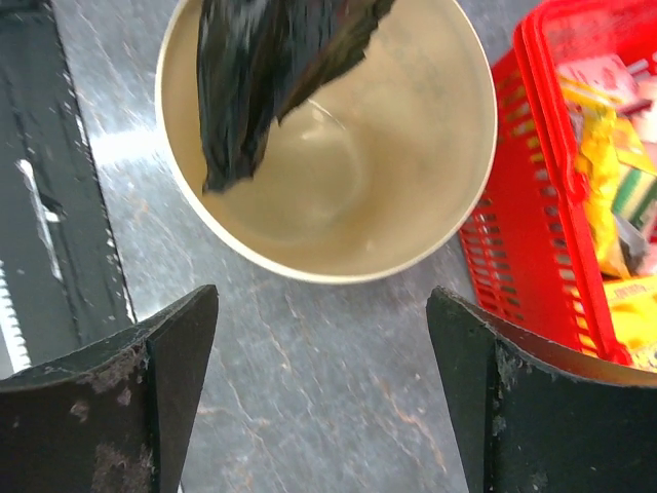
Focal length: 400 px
### From this vantage point, how far off is the bin at [411, 216]?
Around 36.1cm.

### Can you tell how far pixel [502, 427] is from the camera?
Looks like 9.0cm.

### Pixel [496, 327] and pixel [378, 302]: which is further from the camera?
Pixel [378, 302] is the more distant one.

### Estimate the real-world distance between the bin at [411, 216] and pixel [26, 127].
About 42.1cm, straight-line.

### How far are pixel [378, 302] and pixel [496, 327] from each other?
Estimated: 43.9cm.

### What's the additional depth of pixel [26, 127] compared with pixel [587, 417]?
37.2cm behind.

